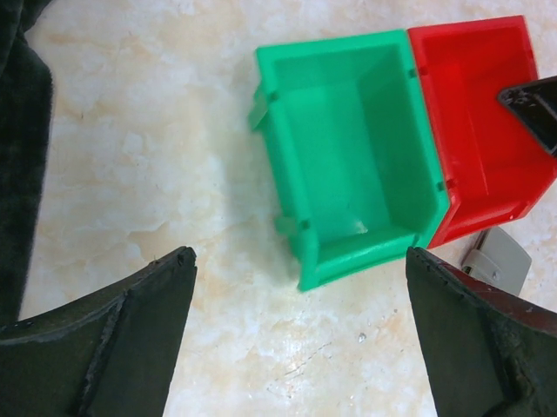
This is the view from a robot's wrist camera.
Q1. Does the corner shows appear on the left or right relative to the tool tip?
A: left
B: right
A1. B

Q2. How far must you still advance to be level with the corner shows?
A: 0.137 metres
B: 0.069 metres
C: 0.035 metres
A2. A

